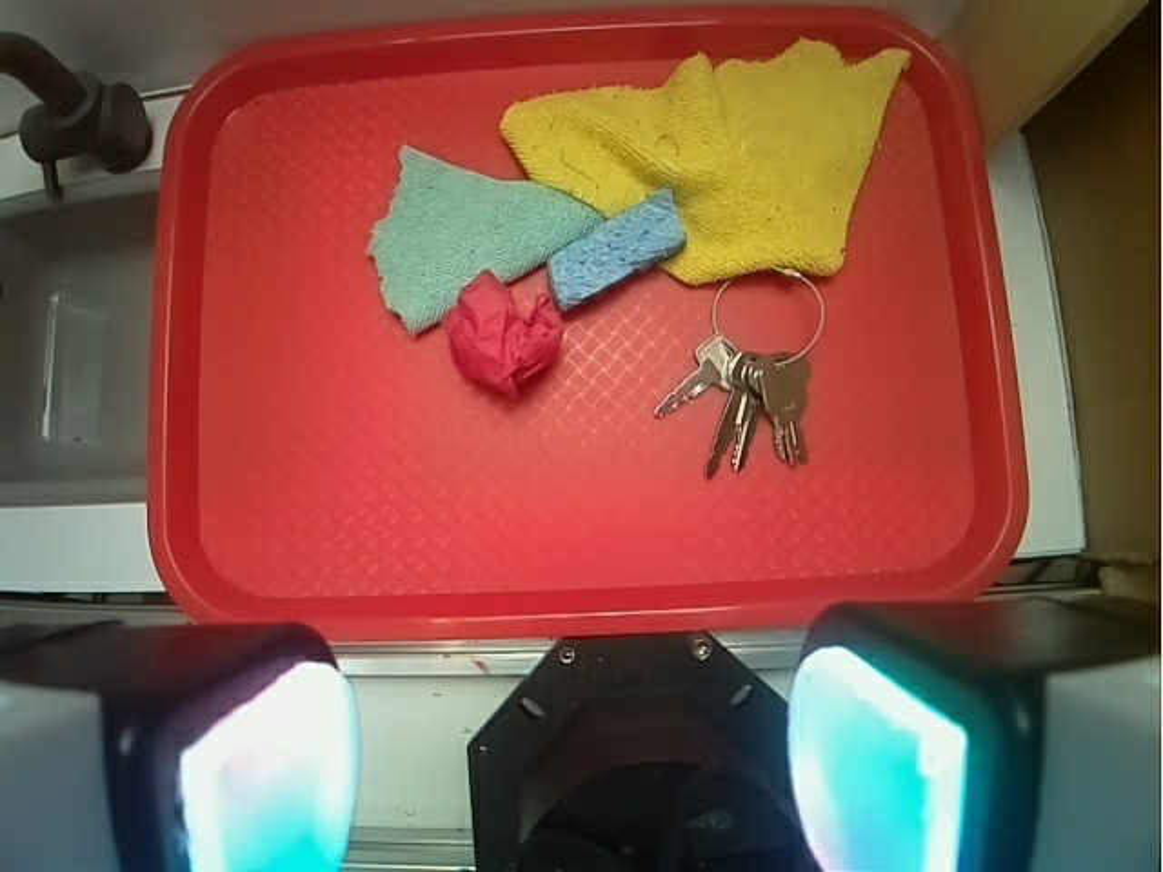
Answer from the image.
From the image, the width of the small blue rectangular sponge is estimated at 3cm.
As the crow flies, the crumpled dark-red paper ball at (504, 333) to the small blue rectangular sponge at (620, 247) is 7cm.
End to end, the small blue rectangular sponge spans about 7cm.
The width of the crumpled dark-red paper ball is 5cm.
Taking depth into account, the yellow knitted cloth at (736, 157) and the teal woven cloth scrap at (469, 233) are 13cm apart.
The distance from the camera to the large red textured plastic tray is 28cm.
